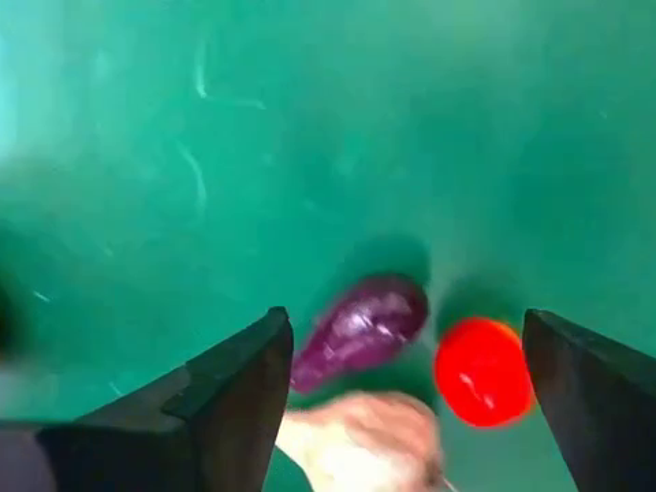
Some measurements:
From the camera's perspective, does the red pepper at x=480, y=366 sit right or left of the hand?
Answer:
right
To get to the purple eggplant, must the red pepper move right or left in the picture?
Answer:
left
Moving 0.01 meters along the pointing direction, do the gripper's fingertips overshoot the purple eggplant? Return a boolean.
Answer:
False
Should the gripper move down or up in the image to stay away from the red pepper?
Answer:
up
